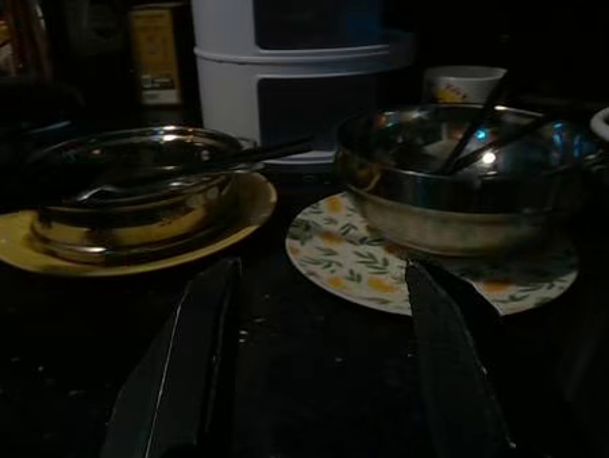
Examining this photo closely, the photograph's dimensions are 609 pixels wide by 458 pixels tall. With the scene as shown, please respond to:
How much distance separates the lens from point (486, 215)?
0.310 m

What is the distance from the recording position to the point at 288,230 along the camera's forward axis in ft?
1.359

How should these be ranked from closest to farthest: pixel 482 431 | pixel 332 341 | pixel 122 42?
pixel 482 431, pixel 332 341, pixel 122 42

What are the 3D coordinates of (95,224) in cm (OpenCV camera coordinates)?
(-13.8, -0.3, 35.1)

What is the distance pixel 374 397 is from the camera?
0.257m

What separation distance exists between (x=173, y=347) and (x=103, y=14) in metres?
0.792

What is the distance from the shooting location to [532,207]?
30.7 cm

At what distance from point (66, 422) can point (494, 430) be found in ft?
0.750

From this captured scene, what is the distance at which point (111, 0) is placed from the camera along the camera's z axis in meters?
0.752

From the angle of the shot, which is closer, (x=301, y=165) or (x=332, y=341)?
(x=332, y=341)

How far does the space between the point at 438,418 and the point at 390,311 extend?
21.7 cm

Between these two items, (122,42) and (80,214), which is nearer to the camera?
(80,214)

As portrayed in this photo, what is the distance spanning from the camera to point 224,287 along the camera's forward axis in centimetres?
9.4

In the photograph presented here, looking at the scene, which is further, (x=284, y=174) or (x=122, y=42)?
(x=122, y=42)

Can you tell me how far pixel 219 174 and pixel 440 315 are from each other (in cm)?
30.4

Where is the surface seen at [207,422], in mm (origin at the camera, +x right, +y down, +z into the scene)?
(-12, 24, 69)

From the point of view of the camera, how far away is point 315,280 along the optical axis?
1.094 feet

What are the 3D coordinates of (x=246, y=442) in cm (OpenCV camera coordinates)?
(-2.5, 9.0, 23.3)

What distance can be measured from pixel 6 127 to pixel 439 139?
29.7 cm

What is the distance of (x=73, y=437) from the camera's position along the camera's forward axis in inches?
9.38

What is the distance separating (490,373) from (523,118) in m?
0.367

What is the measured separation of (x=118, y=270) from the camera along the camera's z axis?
0.339 m

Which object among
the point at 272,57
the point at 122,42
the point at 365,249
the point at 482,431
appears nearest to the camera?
the point at 482,431
